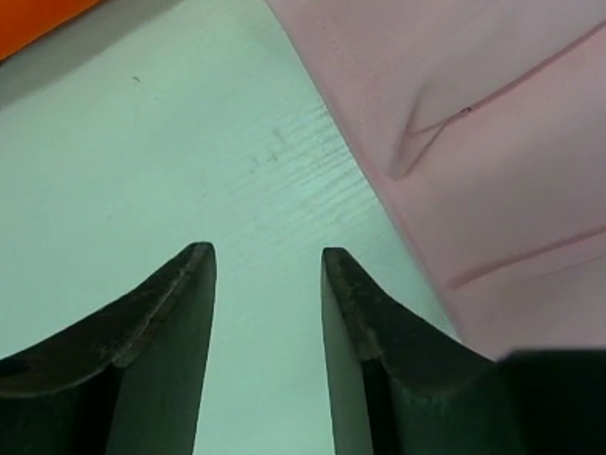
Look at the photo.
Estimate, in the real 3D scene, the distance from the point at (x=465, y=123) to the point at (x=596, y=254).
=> 7.4 centimeters.
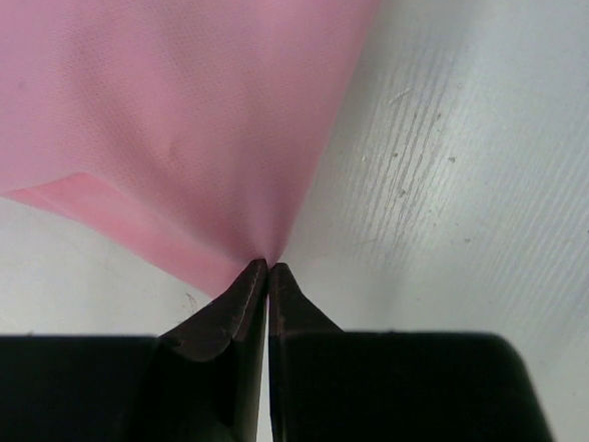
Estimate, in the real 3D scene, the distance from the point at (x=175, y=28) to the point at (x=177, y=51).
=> 0.8 centimeters.
